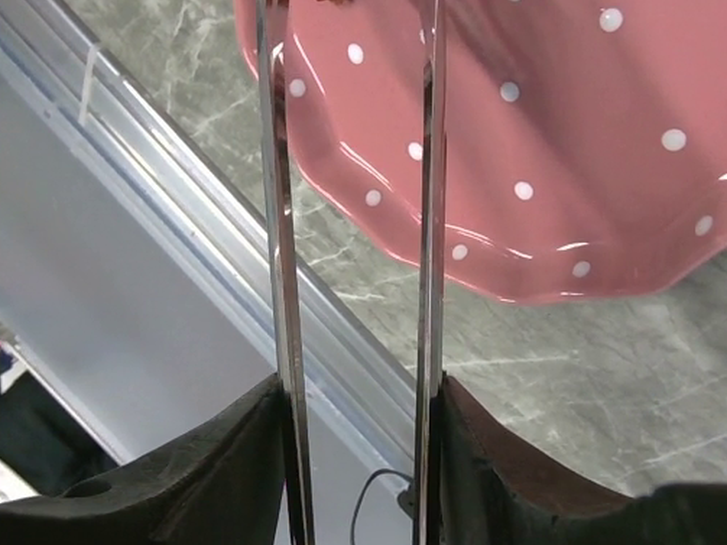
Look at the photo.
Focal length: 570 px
**For the pink scalloped plate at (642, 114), what's the left/right correction for the gripper? (in centimetres) Answer in JSON. Count right as positive.**
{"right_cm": 8.0}

**Tell me how much farther the gripper must advance to line up with the pink scalloped plate. (in centimetres) Answer in JSON.**
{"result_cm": 6.8}

